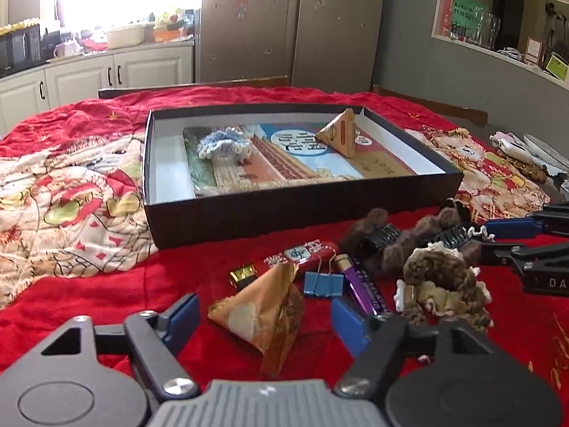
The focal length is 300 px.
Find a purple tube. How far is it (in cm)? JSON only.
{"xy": [363, 290], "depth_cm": 19.1}
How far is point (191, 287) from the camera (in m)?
0.193
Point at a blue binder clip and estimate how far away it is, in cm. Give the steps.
Position in the image: (318, 286)
Opposite edges: (306, 273), (342, 275)
Apparent span = √((342 - 306)² + (275 - 273)²) = 36 px
True span ≈ 2.5 cm
Depth = focal length · true span / apparent span = 300 · 2.5 / 36 = 20.8 cm
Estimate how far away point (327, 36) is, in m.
1.256
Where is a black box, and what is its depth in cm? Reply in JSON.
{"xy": [180, 218], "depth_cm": 20.5}
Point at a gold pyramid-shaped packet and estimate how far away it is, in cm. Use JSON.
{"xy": [338, 135], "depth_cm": 35.1}
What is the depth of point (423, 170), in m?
0.338
